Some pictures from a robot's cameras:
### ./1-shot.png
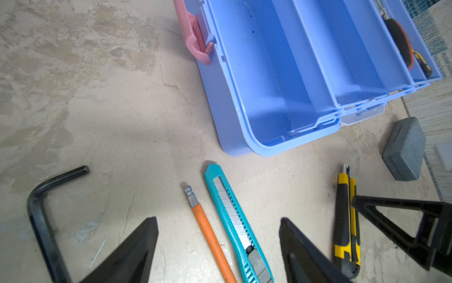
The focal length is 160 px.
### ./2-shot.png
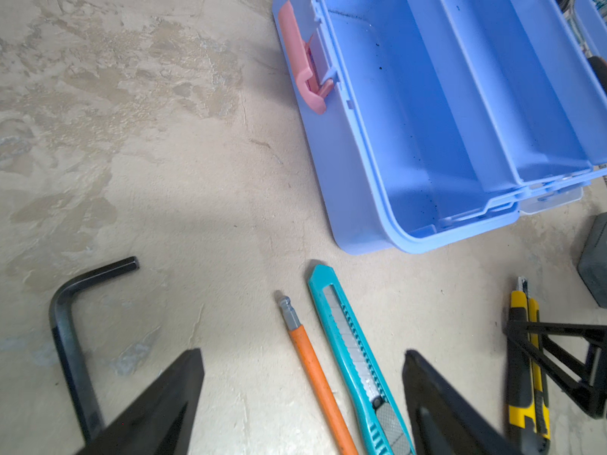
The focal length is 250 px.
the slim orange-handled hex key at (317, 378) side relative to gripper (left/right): right
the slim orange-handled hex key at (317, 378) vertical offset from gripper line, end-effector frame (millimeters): 80 down
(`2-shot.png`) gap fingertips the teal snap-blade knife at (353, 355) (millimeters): 111
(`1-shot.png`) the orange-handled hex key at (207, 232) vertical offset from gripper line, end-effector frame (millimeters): 74 down
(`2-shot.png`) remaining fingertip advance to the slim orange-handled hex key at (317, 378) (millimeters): 48
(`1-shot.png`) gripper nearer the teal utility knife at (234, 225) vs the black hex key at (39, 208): teal utility knife
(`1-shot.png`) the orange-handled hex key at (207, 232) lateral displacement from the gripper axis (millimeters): 8 left
